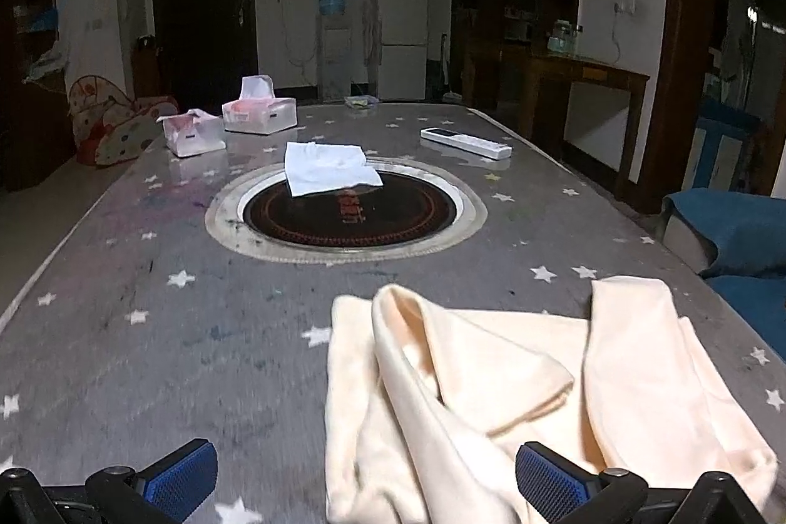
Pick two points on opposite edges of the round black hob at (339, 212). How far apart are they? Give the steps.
Physical size ≈ 23.8 cm
Opposite edges: (245, 222), (454, 202)
Size in pixels = √((454 - 245)² + (222 - 202)²) = 210 px
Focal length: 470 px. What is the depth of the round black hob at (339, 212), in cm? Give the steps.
Distance = focal length × physical size / size in pixels = 470 × 23.8 / 210 = 53.3 cm
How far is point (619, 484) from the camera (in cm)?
8.7
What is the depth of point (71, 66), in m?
2.959
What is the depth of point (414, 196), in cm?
53.9
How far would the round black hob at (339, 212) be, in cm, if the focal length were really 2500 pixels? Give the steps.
Distance = focal length × physical size / size in pixels = 2500 × 23.8 / 210 = 283.3 cm
